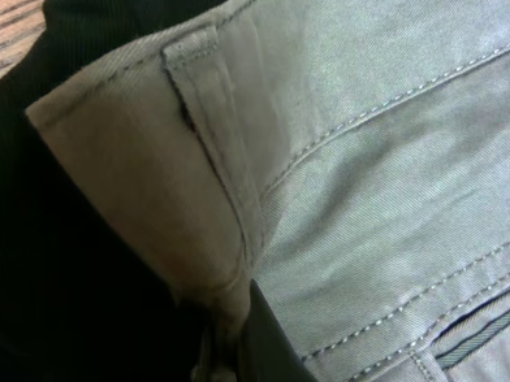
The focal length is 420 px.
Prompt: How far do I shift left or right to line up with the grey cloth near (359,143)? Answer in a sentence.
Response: The lateral offset of the grey cloth near (359,143) from the gripper fingertips is 34 mm to the right.

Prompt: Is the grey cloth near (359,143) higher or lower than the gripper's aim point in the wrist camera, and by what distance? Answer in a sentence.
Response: In the eye-in-hand camera, the up/down gap between the gripper's aim and the grey cloth near (359,143) is 29 mm up.

